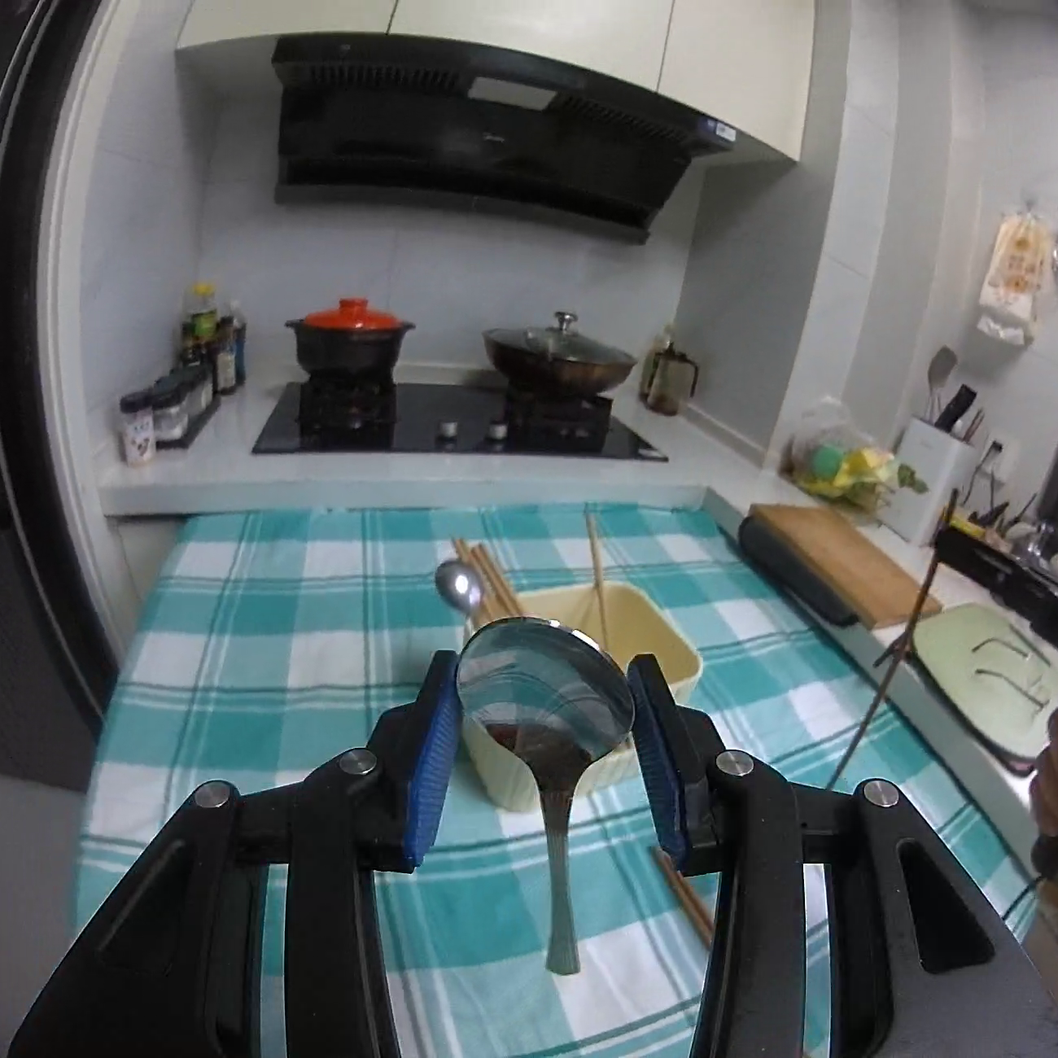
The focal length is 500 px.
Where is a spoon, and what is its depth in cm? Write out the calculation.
Pixel: (458, 582)
Opposite edges: (435, 569), (481, 600)
Size in the image = sqrt((481 - 435)^2 + (600 - 569)^2) = 55 px
Real size: about 4.1 cm
Depth = focal length * real size / size in the image = 500 * 4.1 / 55 = 37.3 cm
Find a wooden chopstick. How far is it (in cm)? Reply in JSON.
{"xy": [689, 898], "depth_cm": 29.7}
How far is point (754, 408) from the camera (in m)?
1.03
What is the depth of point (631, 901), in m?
0.29
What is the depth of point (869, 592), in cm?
58.8
